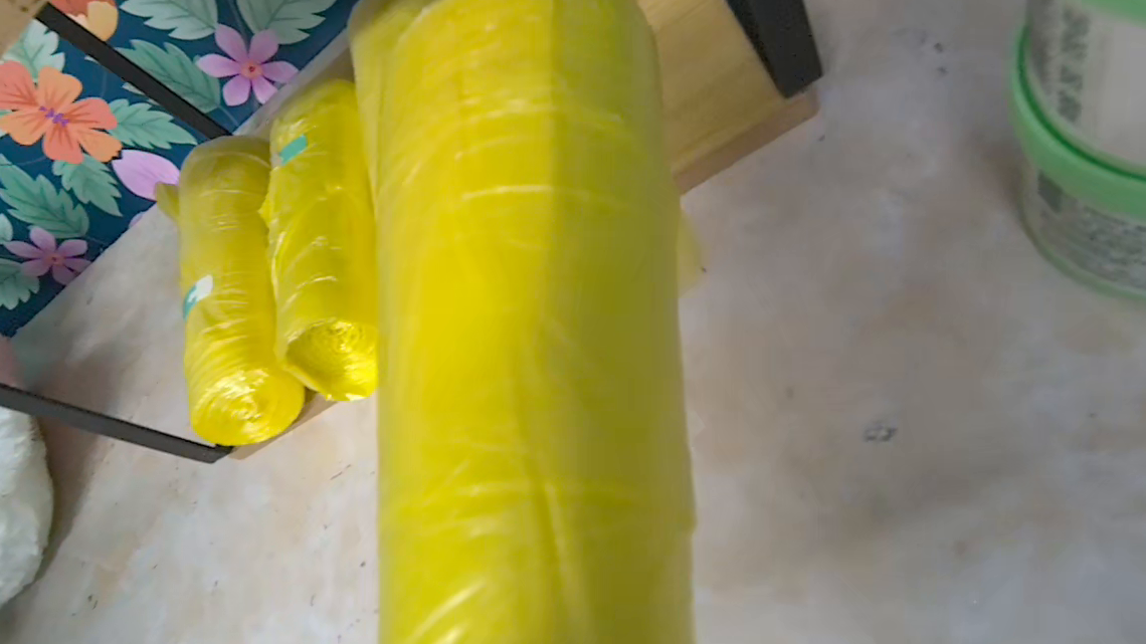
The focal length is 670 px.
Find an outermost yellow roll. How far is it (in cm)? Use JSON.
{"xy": [241, 389], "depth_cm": 27.0}
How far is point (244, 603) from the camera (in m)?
0.297
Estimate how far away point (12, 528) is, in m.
0.359
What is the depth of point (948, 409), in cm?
17.2
